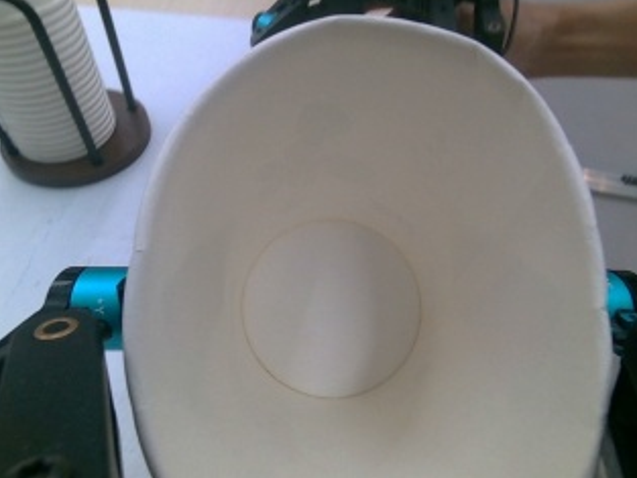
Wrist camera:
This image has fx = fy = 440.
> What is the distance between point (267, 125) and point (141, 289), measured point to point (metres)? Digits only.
0.040
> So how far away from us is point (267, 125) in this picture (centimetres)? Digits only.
8.7
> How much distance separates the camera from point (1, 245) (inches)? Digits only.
10.6
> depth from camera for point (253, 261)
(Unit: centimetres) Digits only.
11.4
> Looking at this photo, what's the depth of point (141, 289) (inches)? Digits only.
2.7
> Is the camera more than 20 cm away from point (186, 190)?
No
